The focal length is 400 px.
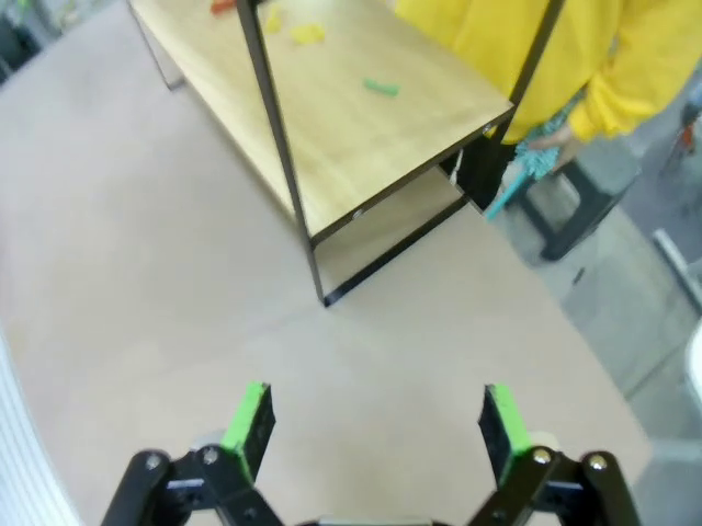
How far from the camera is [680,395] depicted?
1141mm

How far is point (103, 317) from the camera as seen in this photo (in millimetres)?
399

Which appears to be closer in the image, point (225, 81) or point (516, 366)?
point (225, 81)

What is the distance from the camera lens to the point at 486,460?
34.8cm

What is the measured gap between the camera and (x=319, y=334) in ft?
1.290

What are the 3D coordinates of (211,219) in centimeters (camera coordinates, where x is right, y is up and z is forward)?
(-16.0, 6.0, 43.5)

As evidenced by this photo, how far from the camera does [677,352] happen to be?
3.928 feet

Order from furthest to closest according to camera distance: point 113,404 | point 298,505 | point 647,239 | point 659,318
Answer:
point 647,239 > point 659,318 > point 113,404 > point 298,505

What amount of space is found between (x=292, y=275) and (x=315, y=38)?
0.237 metres

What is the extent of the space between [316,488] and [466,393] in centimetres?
17.5

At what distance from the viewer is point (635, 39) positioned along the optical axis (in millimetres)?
353

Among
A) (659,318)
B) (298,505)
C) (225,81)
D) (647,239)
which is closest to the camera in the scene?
(225,81)

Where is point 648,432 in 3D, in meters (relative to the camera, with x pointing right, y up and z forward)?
(1.131, -0.607, 1.102)

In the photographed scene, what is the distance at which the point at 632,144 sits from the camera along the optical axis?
1503 millimetres

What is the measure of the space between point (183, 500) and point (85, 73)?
2.452 ft

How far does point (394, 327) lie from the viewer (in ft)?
1.293

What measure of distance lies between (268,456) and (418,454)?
0.147 m

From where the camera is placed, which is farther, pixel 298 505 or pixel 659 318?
pixel 659 318

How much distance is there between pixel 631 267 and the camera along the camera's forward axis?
131.0 centimetres

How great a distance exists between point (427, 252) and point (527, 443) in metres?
0.330

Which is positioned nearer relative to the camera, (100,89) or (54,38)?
(100,89)

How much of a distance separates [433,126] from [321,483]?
33.4 centimetres

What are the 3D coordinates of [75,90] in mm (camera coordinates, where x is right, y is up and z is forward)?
(-480, 318, 522)
